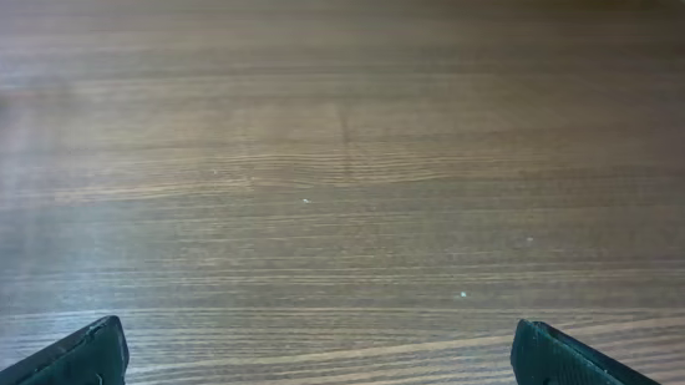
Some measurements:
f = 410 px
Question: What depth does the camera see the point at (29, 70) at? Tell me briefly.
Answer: Its depth is about 37.5 centimeters.

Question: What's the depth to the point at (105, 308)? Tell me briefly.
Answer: It's roughly 22.6 centimeters from the lens.

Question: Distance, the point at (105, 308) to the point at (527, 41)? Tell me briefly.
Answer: It comes to 47.1 centimeters.

